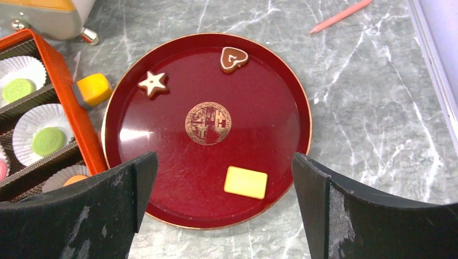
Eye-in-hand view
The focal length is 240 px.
If the arm must approach the star from the side without crossing over the yellow rectangle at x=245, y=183 in the image, should it come from the right or left?

left

To keep a tool well away from the yellow rectangle, on which side of the star should it wait, right or left in the image?

left

